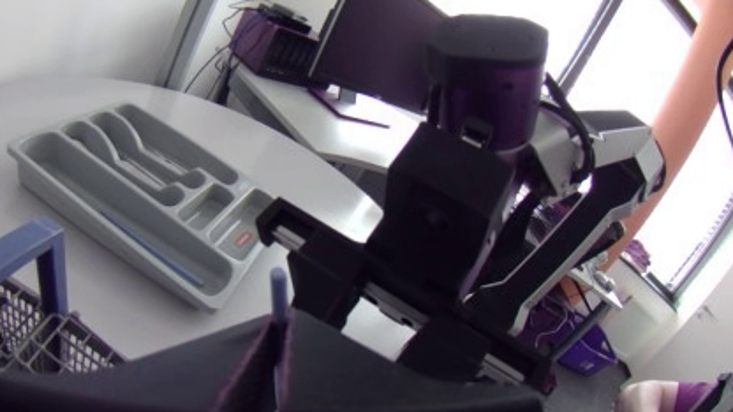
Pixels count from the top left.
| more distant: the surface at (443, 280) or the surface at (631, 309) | the surface at (631, 309) |
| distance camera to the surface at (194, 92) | 1.4 metres |
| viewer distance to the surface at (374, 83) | 1.5 metres |
